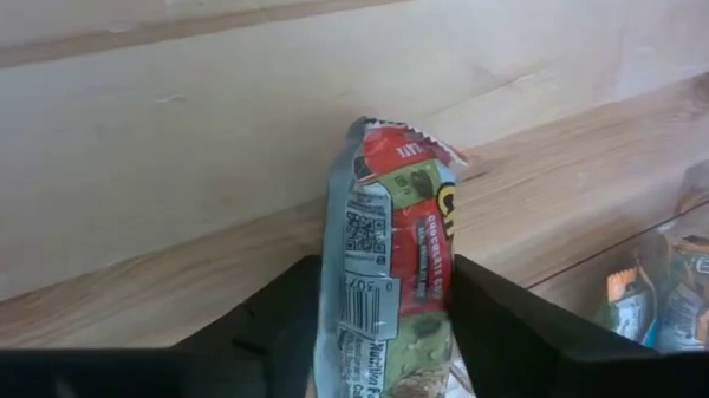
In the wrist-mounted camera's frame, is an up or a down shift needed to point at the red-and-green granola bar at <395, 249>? up
